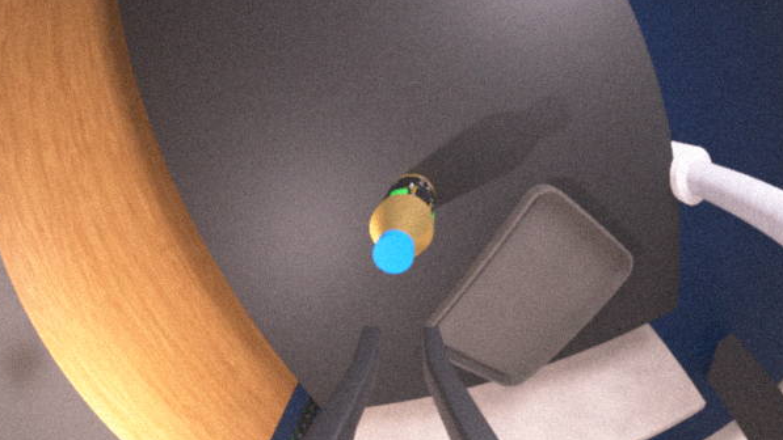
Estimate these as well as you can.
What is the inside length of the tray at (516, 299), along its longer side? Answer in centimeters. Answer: 29.3 cm
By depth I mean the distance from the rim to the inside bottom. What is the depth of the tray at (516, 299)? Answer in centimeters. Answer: 2.1 cm
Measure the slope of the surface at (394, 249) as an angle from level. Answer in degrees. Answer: 0°
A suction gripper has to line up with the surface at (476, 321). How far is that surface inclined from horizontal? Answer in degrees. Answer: 0°
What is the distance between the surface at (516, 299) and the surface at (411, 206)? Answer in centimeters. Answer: 26.0 cm
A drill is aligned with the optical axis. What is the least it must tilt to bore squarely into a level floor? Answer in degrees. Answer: 20°
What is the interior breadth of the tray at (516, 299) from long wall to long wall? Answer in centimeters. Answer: 20.1 cm
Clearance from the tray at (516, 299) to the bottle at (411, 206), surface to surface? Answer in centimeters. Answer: 9.3 cm
